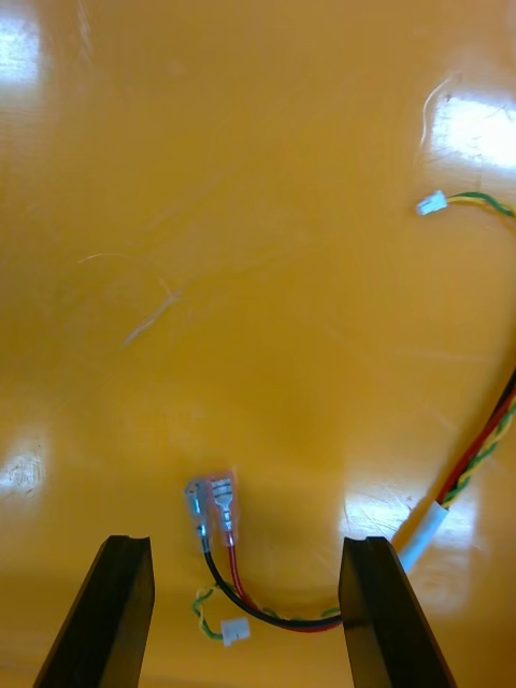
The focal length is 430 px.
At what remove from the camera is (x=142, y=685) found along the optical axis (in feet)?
0.495

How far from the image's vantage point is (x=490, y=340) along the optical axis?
0.111 metres

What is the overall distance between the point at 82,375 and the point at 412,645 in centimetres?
9.6

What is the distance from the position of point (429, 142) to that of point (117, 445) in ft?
0.369

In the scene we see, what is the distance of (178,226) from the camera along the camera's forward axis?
0.103 meters

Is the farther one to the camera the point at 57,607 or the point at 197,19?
the point at 57,607

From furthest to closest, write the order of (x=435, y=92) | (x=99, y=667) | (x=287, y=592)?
(x=287, y=592), (x=435, y=92), (x=99, y=667)

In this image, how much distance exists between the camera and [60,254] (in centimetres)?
10.6

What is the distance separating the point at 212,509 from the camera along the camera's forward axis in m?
0.126

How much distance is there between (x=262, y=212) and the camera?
0.102m

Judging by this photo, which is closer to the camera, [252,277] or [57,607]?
[252,277]

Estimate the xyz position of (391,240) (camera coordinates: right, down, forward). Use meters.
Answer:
(0.035, -0.025, 0.104)

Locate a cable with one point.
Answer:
(233,565)

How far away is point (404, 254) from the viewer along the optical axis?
0.343 feet

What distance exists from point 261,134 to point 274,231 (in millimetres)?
22

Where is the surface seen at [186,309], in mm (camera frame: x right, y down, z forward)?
(-16, -9, 109)

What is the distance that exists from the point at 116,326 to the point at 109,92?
0.055 m

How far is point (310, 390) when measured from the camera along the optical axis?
4.55 inches
